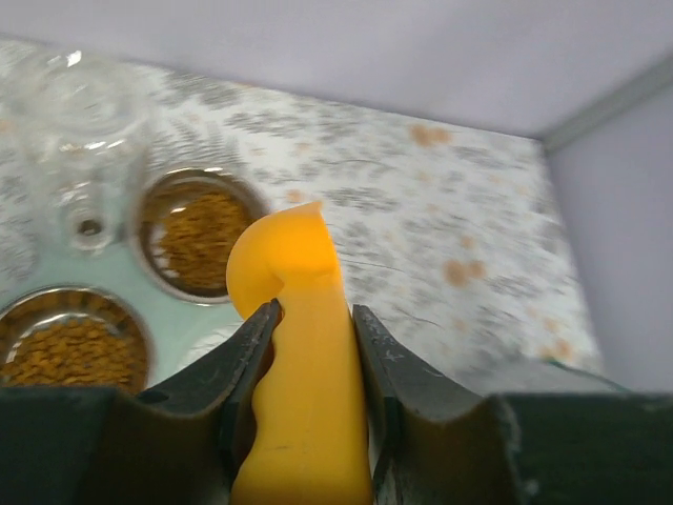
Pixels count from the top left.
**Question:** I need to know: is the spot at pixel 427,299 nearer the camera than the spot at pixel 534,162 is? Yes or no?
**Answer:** Yes

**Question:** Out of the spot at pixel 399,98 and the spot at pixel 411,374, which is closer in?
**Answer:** Closer: the spot at pixel 411,374

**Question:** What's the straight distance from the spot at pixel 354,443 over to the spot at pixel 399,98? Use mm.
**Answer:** My estimate is 592mm.

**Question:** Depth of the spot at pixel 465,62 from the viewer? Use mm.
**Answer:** 563mm.

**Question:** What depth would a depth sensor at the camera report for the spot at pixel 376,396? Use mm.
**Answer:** Approximately 80mm.

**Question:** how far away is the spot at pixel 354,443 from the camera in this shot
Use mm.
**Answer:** Roughly 79mm.

